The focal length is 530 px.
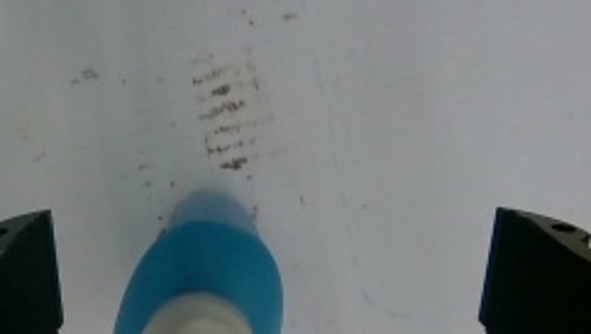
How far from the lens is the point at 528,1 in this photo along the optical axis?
35.6 centimetres

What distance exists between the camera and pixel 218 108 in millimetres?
324

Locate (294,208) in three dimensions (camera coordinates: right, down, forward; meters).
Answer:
(-0.002, 0.026, 0.332)

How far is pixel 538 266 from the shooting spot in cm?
9.4

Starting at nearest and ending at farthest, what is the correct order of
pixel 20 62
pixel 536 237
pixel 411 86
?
1. pixel 536 237
2. pixel 20 62
3. pixel 411 86

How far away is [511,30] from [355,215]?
14.8 cm

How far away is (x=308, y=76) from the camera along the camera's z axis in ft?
1.09

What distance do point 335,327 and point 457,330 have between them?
0.08 m

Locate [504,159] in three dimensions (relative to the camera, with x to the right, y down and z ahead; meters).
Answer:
(0.127, -0.004, 0.353)

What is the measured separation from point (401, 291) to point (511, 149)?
4.37 inches

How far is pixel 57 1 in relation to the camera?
0.31 m

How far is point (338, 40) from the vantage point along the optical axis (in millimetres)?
337

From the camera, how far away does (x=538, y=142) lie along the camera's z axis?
35.7 cm

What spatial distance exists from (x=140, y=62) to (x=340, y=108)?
125mm

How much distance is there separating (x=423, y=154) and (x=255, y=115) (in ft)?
0.35

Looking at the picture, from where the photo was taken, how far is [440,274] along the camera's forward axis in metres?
0.35

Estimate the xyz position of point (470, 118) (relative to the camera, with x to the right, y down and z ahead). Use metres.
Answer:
(0.105, -0.029, 0.350)

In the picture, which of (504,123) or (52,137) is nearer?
(52,137)

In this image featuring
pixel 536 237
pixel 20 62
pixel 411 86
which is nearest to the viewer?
pixel 536 237

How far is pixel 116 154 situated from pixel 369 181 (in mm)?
157

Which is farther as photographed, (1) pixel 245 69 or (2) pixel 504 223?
(1) pixel 245 69

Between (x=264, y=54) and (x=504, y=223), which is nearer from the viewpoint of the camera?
(x=504, y=223)

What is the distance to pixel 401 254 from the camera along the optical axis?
0.34 metres
